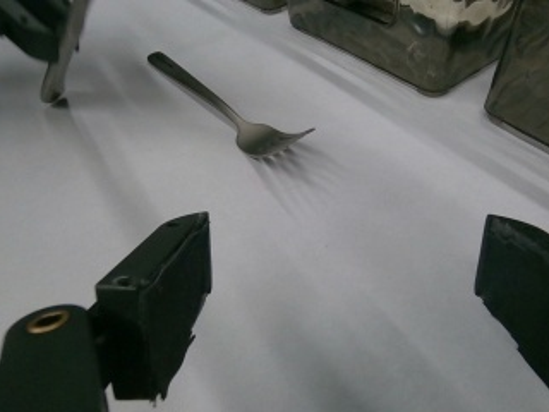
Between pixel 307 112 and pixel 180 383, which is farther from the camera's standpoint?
pixel 307 112

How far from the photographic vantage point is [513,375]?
112mm

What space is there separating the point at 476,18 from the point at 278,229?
14.8 cm

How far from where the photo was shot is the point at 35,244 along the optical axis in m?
0.188

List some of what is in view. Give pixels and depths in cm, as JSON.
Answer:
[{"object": "steel fork", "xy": [244, 121], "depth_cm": 22.1}]

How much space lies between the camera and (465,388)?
0.370ft

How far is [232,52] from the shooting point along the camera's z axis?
28.1 cm

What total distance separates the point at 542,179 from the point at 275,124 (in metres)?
0.138

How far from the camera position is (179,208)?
0.186 m

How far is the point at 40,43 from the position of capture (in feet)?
0.619

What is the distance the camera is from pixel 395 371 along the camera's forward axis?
120 mm

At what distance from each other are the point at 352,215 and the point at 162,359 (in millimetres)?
112

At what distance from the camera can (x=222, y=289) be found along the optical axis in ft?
0.501

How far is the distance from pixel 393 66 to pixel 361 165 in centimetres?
7.9

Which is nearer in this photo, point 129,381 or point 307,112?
point 129,381

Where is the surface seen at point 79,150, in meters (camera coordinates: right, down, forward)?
(-0.116, -0.033, 0.233)

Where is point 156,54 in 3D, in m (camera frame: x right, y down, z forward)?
(-0.089, -0.116, 0.292)

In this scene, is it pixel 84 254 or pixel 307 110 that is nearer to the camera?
pixel 84 254
